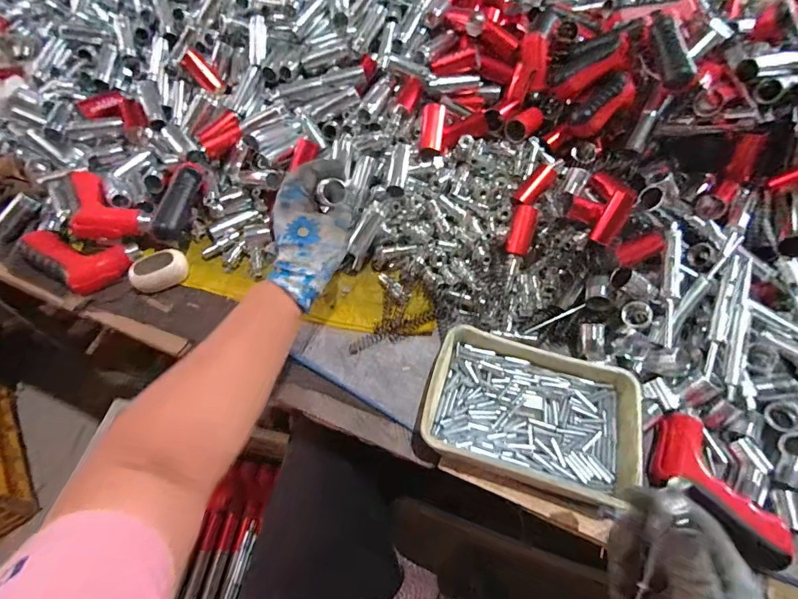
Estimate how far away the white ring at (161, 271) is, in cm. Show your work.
Edge pixels: (128, 281), (187, 260)
Actual span ≈ 7.6 cm
Span in the image = sqrt((187 - 128)^2 + (281 - 260)^2) = 63 px
Focal length ≈ 430 px
Depth = focal length * actual span / span in the image = 430 * 7.6 / 63 = 51.9 cm
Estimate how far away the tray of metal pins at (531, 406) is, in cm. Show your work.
Edge pixels: (426, 386), (642, 446)
Actual span ≈ 22.9 cm
Span in the image = sqrt((642 - 426)^2 + (446 - 386)^2) = 224 px
Depth = focal length * actual span / span in the image = 430 * 22.9 / 224 = 44.0 cm
